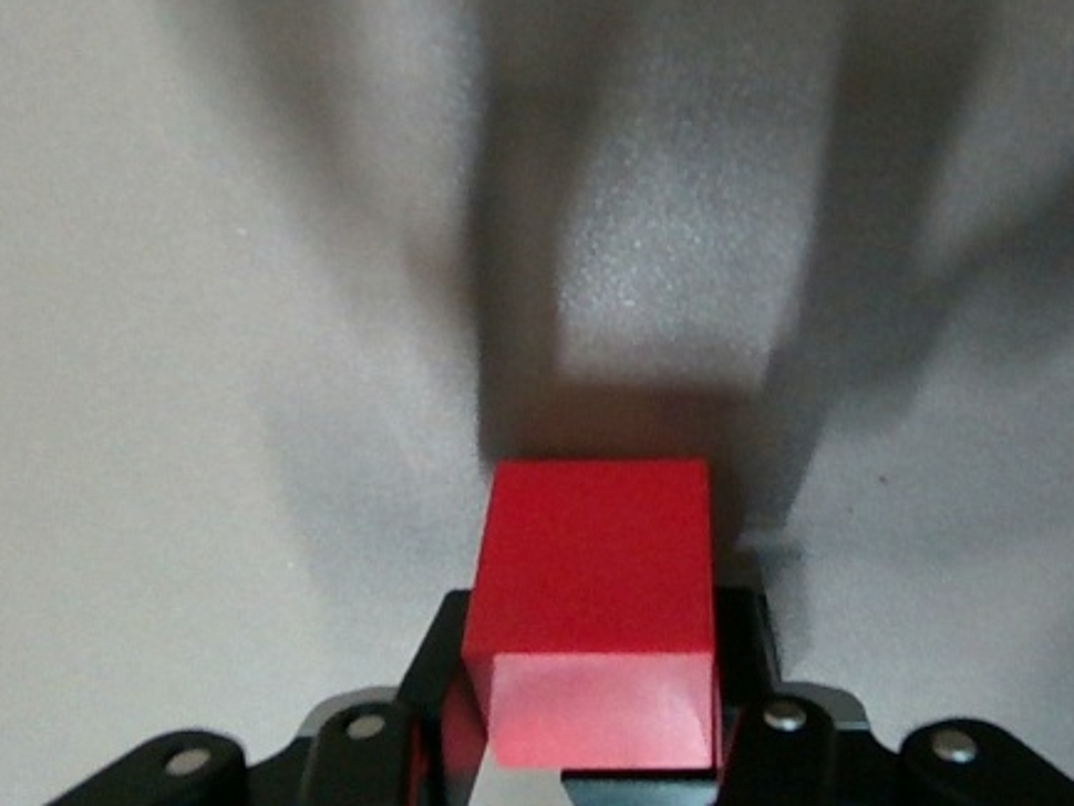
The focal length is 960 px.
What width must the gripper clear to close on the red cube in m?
I'd put it at 0.034 meters.
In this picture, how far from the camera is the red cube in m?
0.135 meters or so.
